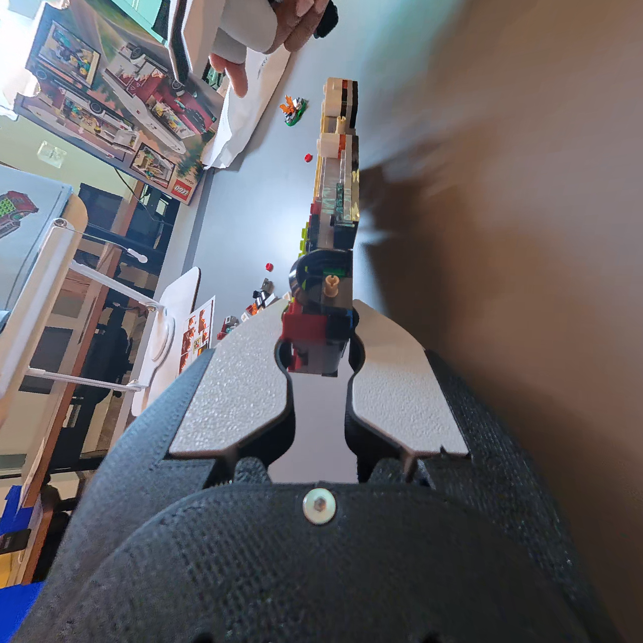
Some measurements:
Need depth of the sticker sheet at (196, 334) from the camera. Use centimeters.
Somewhere near 35.0 cm.
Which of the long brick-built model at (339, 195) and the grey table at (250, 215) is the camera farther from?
It's the grey table.
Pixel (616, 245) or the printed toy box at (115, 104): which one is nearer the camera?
Pixel (616, 245) is nearer the lens.
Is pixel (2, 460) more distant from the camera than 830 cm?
No
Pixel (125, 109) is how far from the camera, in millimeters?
The depth is 469 mm.
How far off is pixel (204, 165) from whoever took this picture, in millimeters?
I'd estimate 563 mm.
